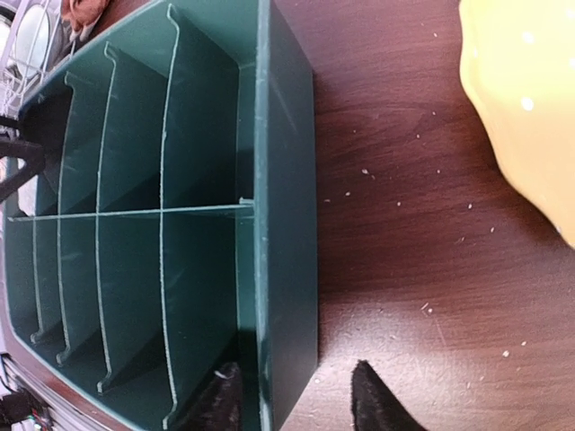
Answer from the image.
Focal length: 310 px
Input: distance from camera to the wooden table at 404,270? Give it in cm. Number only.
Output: 15.6
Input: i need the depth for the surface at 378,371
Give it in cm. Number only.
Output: 15.7
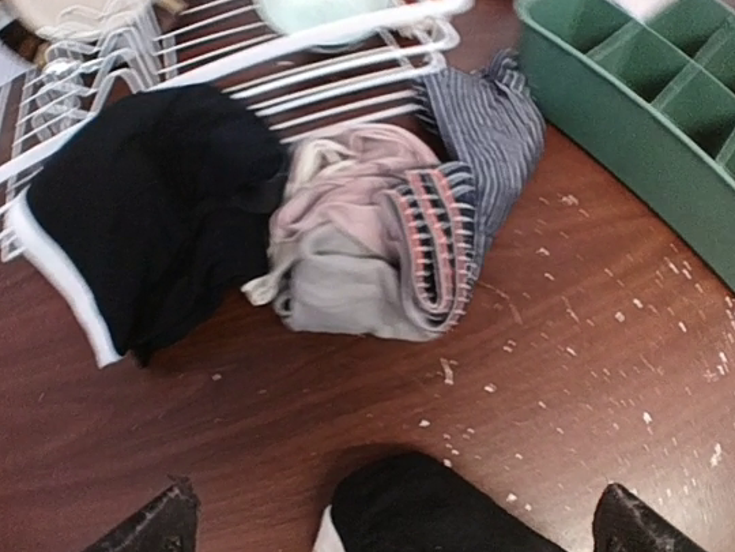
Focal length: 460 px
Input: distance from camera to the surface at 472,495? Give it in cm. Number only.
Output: 20.9
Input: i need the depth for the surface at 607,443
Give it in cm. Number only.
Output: 24.4
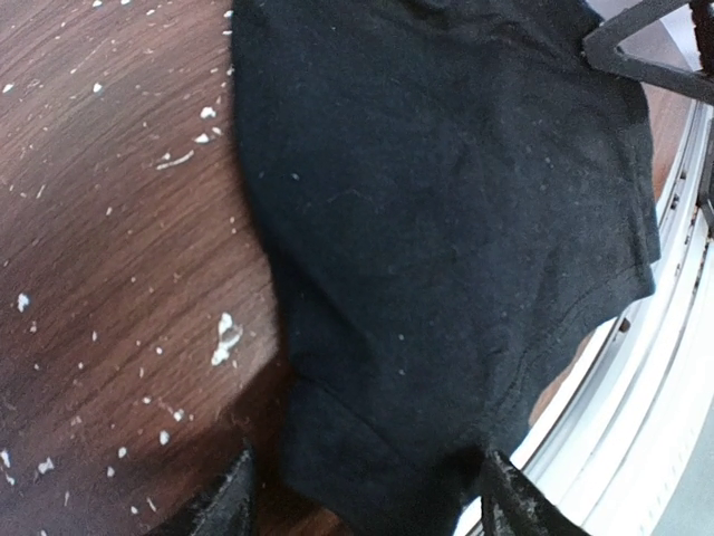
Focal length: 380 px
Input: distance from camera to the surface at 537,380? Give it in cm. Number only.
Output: 13.1
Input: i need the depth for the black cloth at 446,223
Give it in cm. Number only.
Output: 11.8
